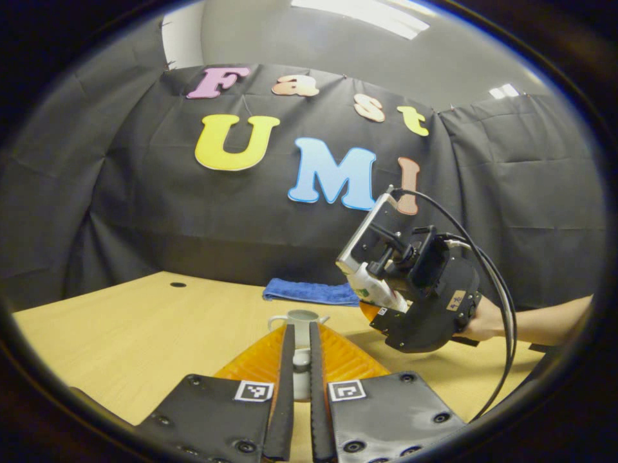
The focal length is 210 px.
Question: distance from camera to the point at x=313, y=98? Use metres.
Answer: Its depth is about 0.834 metres.

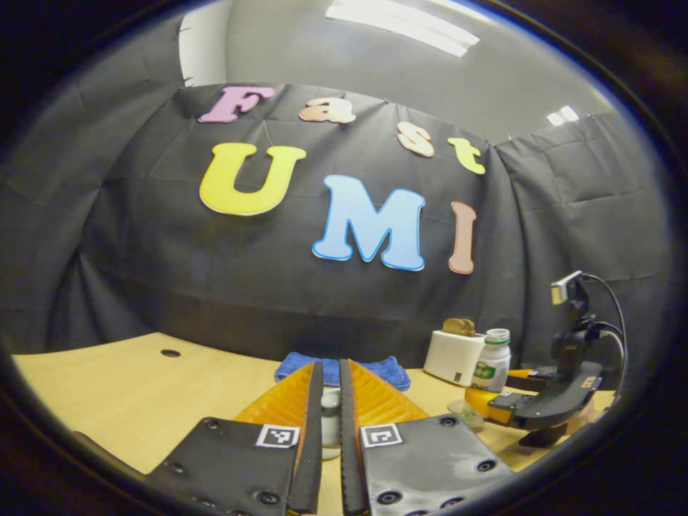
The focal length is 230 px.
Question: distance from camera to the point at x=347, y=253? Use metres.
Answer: Its depth is about 0.689 metres.

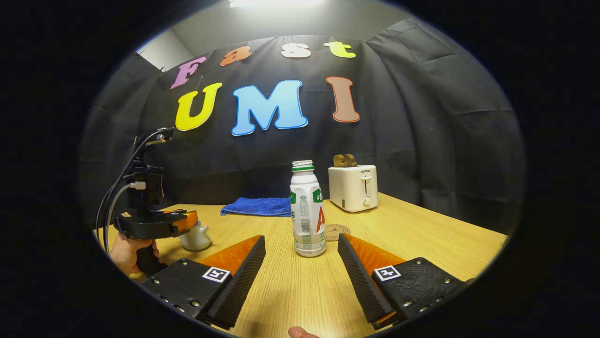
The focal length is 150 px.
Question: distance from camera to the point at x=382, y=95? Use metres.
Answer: Its depth is about 0.613 metres.

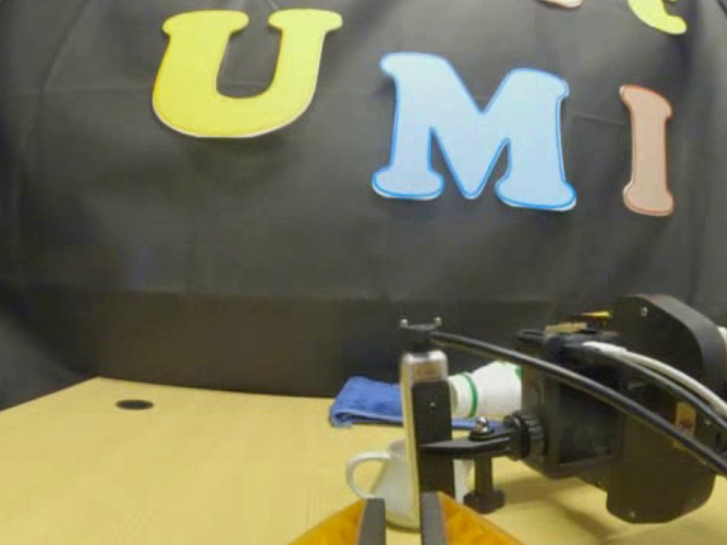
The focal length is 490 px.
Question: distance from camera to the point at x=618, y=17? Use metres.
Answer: Its depth is about 0.878 metres.

